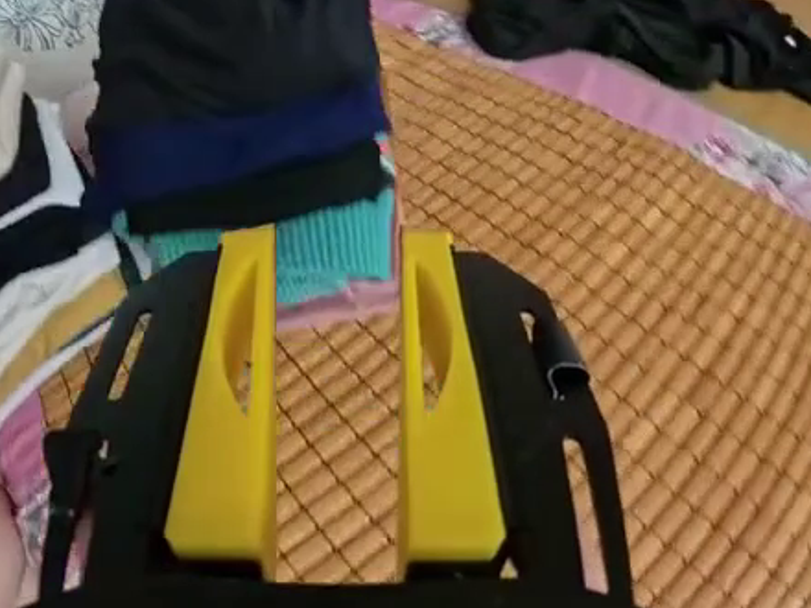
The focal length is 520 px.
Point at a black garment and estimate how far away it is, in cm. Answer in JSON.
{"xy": [356, 174], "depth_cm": 43.5}
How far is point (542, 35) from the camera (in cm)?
74.8
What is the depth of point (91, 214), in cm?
48.4
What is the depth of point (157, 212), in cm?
44.4
